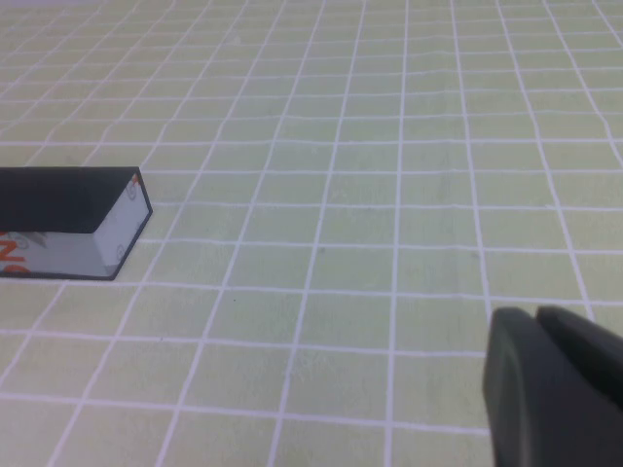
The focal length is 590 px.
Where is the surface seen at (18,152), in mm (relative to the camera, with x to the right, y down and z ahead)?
(-245, -79, 501)

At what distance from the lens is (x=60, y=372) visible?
306mm

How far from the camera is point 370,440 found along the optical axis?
0.262 metres

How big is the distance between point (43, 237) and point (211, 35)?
0.415 m

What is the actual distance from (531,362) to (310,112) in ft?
1.455

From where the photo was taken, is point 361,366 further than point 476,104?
No

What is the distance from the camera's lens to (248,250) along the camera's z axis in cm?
36.9

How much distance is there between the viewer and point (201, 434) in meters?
0.271

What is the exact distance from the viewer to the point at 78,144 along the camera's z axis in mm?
503

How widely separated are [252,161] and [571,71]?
0.974 ft

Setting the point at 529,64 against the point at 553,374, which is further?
the point at 529,64

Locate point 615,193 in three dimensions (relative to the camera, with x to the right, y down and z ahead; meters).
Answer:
(0.198, -0.034, 0.384)

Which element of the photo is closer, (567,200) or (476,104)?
(567,200)

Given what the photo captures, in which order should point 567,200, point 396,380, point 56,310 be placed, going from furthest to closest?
point 567,200 → point 56,310 → point 396,380

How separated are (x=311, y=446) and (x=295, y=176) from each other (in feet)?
0.726

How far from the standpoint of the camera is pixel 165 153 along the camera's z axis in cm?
47.6

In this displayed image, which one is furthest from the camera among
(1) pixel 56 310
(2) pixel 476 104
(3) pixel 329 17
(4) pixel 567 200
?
(3) pixel 329 17

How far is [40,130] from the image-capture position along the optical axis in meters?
0.529

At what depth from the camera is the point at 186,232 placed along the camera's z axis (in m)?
0.390

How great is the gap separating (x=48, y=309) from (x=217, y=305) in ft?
0.325

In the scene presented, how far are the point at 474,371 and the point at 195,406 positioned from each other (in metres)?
0.135

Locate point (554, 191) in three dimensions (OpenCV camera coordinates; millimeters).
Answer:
(161, -36, 392)

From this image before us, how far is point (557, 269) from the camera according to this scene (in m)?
0.334
